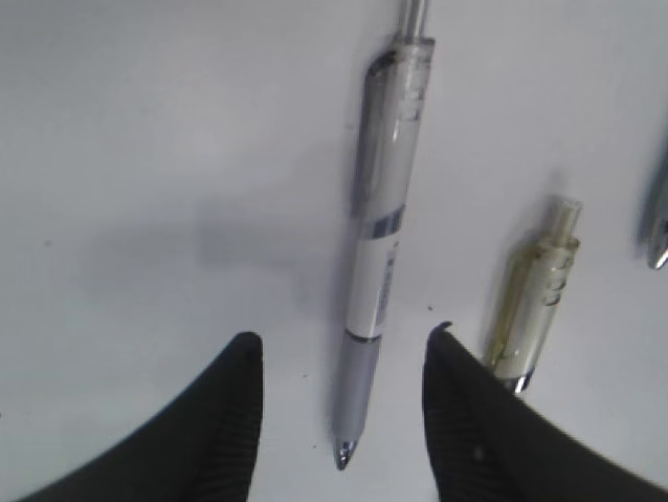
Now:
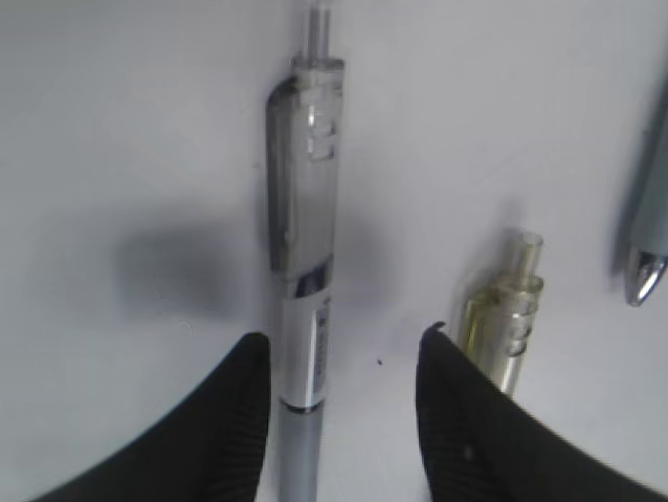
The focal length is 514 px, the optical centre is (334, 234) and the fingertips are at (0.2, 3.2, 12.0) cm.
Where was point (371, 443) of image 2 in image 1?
[416, 381]
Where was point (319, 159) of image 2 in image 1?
[406, 120]
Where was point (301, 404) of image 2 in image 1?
[365, 334]
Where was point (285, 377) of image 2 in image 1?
[353, 310]
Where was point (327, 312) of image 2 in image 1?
[394, 255]
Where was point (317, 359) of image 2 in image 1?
[382, 296]
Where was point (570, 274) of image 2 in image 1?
[602, 238]
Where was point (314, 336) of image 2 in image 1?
[382, 274]
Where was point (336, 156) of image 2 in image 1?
[419, 119]
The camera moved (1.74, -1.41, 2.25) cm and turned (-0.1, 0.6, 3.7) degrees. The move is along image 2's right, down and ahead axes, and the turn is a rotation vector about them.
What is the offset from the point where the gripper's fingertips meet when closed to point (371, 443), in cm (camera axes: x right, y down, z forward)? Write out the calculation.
Same point in image 1: (416, 381)
Lens distortion: small
Corrected for the turn = (416, 381) rotated by (0.1, -0.6, -3.7) degrees = (420, 374)
Parallax in y = 374 − 443 = -69 px
Pixels from centre = 374 − 234 = 140 px
Depth = (focal length × move down − pixels from centre × move ahead) ÷ parallax = (514 × (-1.41) − 140 × 2.25) ÷ (-69) = (-724.74 − 315) ÷ (-69) = -1039.74 ÷ (-69) = 15.1 cm
Right of the camera = (x − centre x) × depth ÷ focal length = (371 − 334) × 15.1 ÷ 514 = 1.1 cm
Down from the camera = (y − centre y) × depth ÷ focal length = (443 − 234) × 15.1 ÷ 514 = 6.1 cm
From the fingertips = (right, down, depth) − fingertips = (1.1, 6.1, 15.1) − (0.2, 3.2, 12.0) = (0.9, 2.9, 3.1) cm
Between the fingers? no
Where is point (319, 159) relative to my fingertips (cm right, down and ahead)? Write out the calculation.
Same point in image 1: (406, 120)
Lens distortion: small
Corrected for the turn = (406, 120) rotated by (0.1, -0.6, -3.7) degrees = (393, 115)
Parallax in x = 393 − 319 = 74 px
Pixels from centre = 393 − 334 = 59 px
Depth = (focal length × move right − pixels from centre × move ahead) ÷ parallax = (514 × 1.74 − 59 × 2.25) ÷ 74 = (894.36 − 132.75) ÷ 74 = 761.61 ÷ 74 = 10.3 cm
Right of the camera = (x − centre x) × depth ÷ focal length = (319 − 334) × 10.3 ÷ 514 = -0.3 cm
Down from the camera = (y − centre y) × depth ÷ focal length = (159 − 234) × 10.3 ÷ 514 = -1.5 cm
From the fingertips = (right, down, depth) − fingertips = (-0.3, -1.5, 10.3) − (0.2, 3.2, 12.0) = (-0.5, -4.7, -1.7) cm
Between the fingers? no
